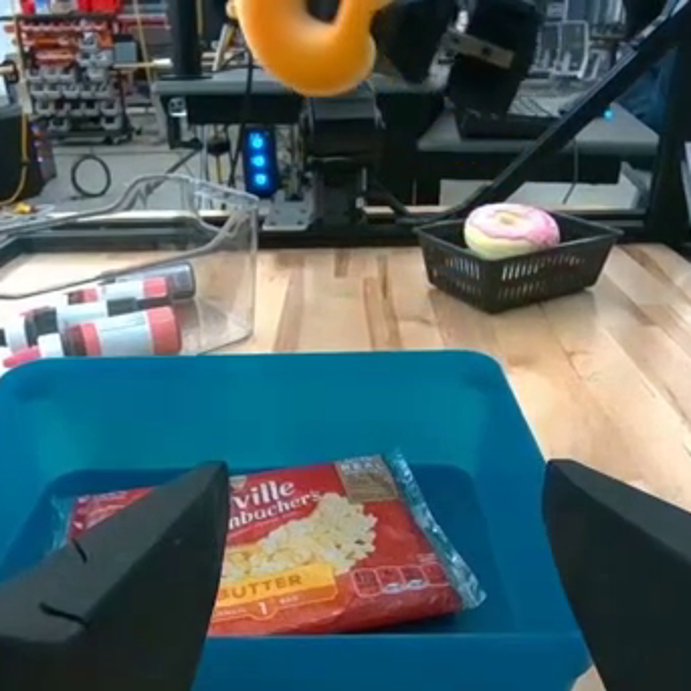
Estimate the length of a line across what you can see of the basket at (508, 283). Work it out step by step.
True size: about 15.9 cm
Edges: (428, 270), (607, 256)
Size in the image = sqrt((607 - 428)^2 + (270 - 256)^2) = 180 px
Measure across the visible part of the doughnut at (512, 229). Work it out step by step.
True size: about 8.2 cm
Edges: (465, 231), (558, 231)
Size in the image = 558 - 465 = 93 px
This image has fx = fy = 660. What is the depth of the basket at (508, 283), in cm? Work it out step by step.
Distance = focal length * true size / size in the image = 660 * 15.9 / 180 = 58.3 cm
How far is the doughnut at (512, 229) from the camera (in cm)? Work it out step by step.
Distance = focal length * true size / size in the image = 660 * 8.2 / 93 = 58.2 cm
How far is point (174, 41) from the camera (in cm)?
106.0
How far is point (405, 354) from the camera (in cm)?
34.1
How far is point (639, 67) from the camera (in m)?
0.636
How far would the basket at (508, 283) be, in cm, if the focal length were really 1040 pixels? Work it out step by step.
Distance = focal length * true size / size in the image = 1040 * 15.9 / 180 = 91.9 cm
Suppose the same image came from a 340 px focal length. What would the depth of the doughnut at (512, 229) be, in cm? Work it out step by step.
Distance = focal length * true size / size in the image = 340 * 8.2 / 93 = 30.0 cm
